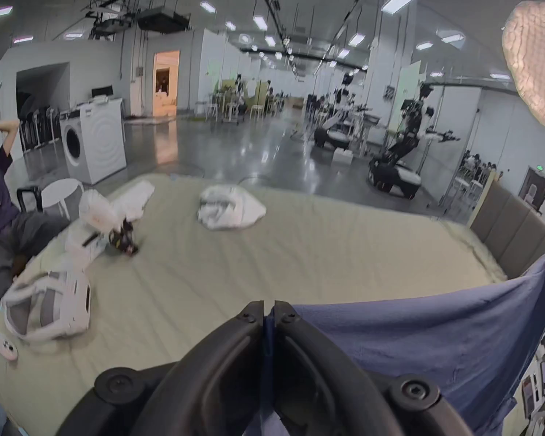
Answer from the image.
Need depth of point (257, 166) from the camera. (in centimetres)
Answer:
260 cm
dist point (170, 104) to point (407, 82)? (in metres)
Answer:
6.66 m
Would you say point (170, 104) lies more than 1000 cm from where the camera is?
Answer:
no
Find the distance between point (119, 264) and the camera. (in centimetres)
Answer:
46 cm
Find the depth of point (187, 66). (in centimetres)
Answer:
495 cm
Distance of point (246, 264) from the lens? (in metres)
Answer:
0.55 m
